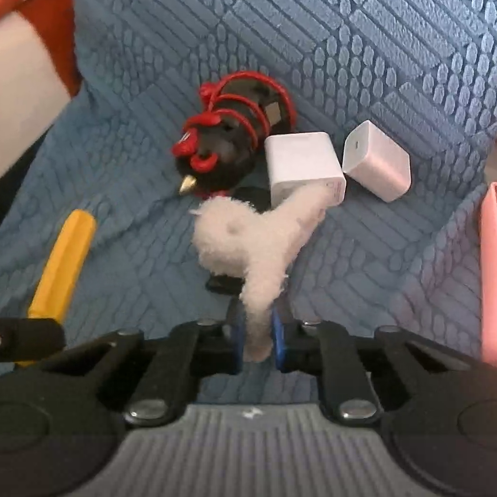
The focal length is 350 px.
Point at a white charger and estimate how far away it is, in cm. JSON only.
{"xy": [374, 161], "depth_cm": 21.3}
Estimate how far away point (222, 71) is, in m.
0.236
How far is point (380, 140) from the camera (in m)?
0.218
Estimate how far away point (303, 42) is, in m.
0.202
